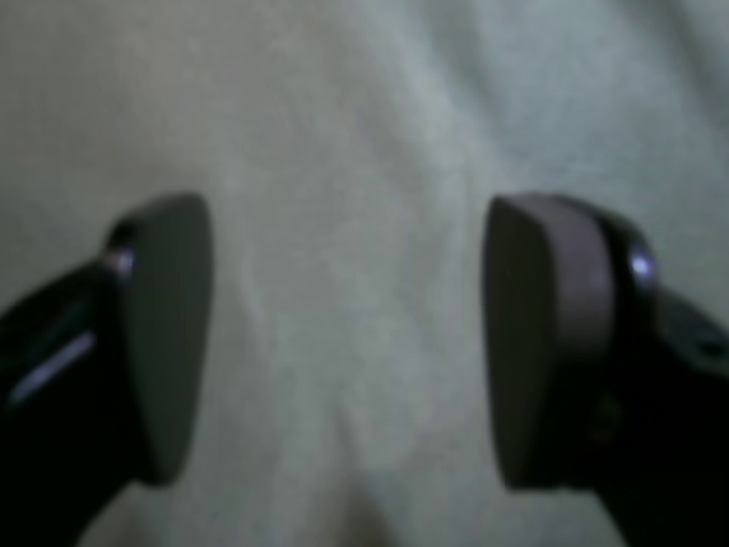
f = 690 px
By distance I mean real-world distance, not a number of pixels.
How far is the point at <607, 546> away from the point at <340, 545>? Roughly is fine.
About 6 cm apart.
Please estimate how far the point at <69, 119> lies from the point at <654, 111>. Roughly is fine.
The distance is about 16 cm.
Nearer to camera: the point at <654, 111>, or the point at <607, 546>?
Looks like the point at <607, 546>.
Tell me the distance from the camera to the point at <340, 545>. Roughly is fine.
About 16 cm from the camera.
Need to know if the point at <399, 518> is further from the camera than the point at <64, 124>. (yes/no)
no
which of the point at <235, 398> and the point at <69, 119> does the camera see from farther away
The point at <69, 119> is the farther one.
